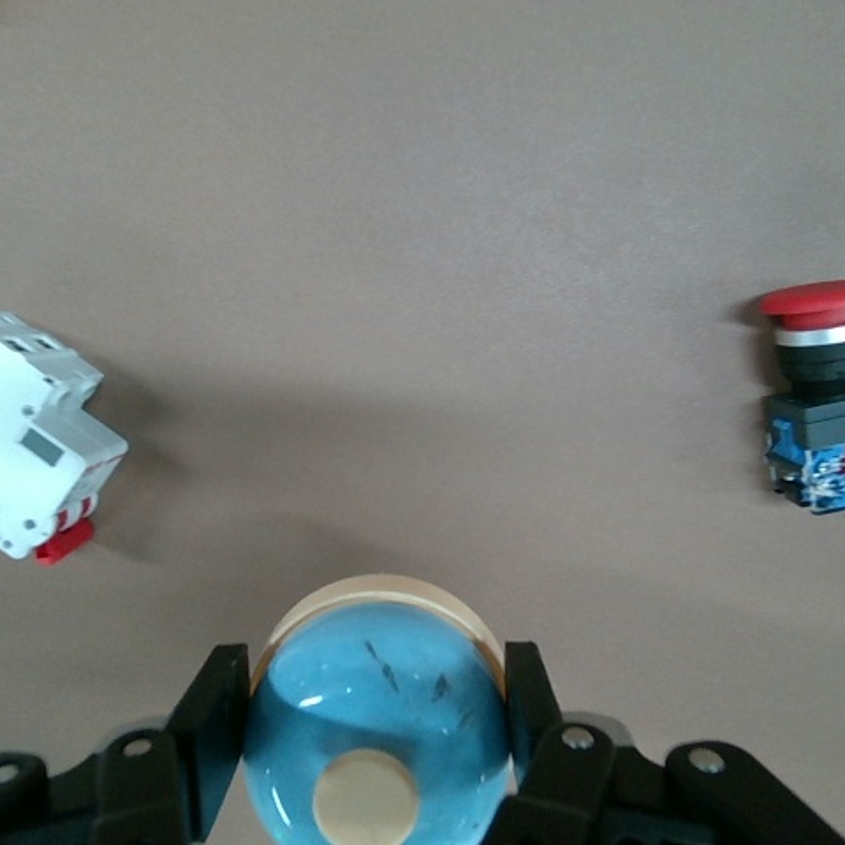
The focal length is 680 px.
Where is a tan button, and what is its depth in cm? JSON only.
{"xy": [367, 796], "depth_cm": 12.8}
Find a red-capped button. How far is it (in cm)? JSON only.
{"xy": [824, 303], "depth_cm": 21.9}
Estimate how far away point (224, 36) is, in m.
0.238
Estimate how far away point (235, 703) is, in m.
0.143
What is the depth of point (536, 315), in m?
0.254
